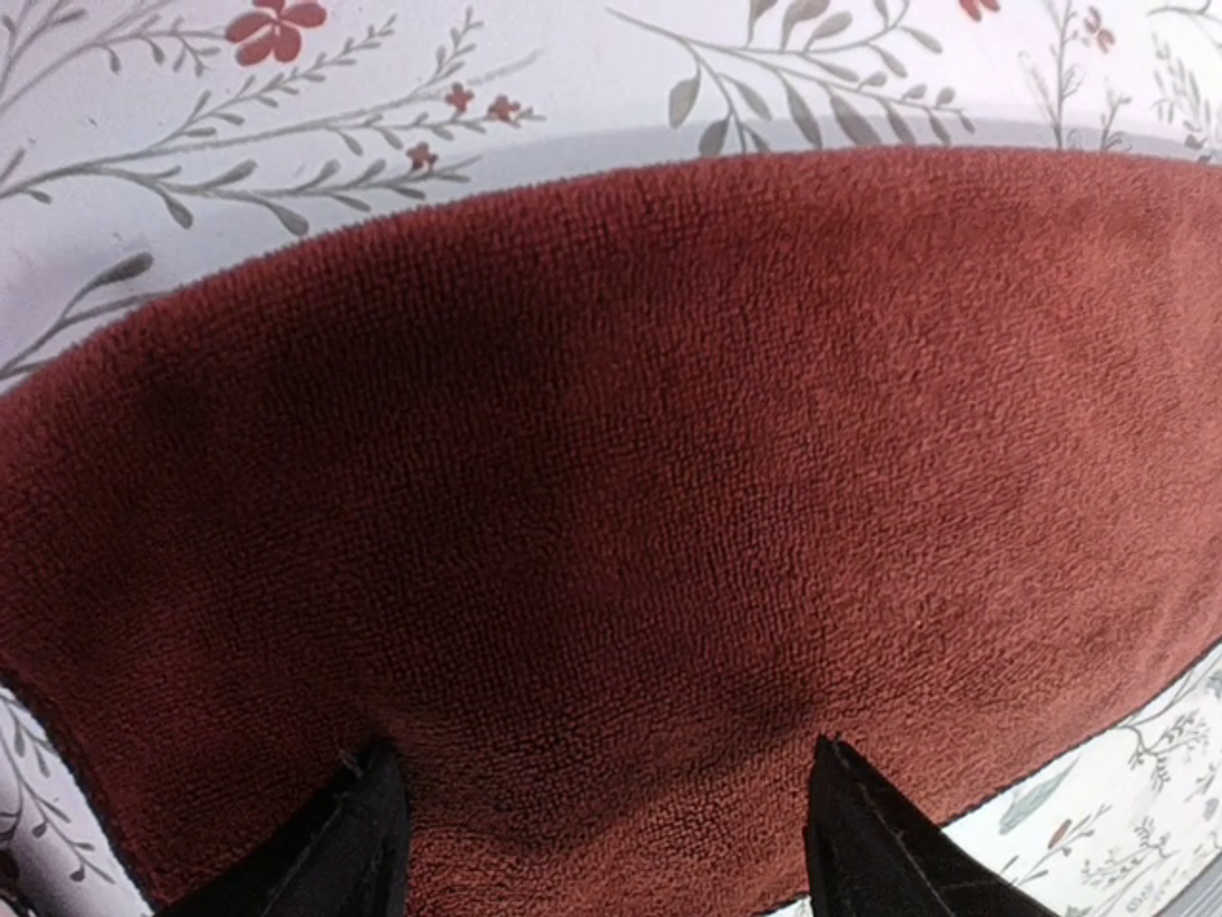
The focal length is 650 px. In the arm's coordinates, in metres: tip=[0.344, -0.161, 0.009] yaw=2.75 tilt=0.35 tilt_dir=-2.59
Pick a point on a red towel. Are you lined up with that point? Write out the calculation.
Red towel: at (600, 491)
Spot straight below the gripper: (607, 778)
Error right in the picture ≈ -0.001 m
Error up in the picture ≈ 0.046 m
Picture right, in the arm's axes = (cos(yaw), sin(yaw)) = (cos(2.75), sin(2.75)) = (-0.924, 0.382)
Picture up, in the arm's axes = (-sin(yaw), cos(yaw)) = (-0.382, -0.924)
Move = error right * picture right + error up * picture up = -0.001 * (-0.924, 0.382) + 0.046 * (-0.382, -0.924) = (-0.017, -0.043) m
New position = tip + move = (0.344, -0.161) + (-0.017, -0.043) = (0.327, -0.204) m
Length of the move = sqrt((-0.017)^2 + (-0.043)^2) = 0.046 m
Lined up (within 0.02 m)? 0.046 >= 0.02, so no
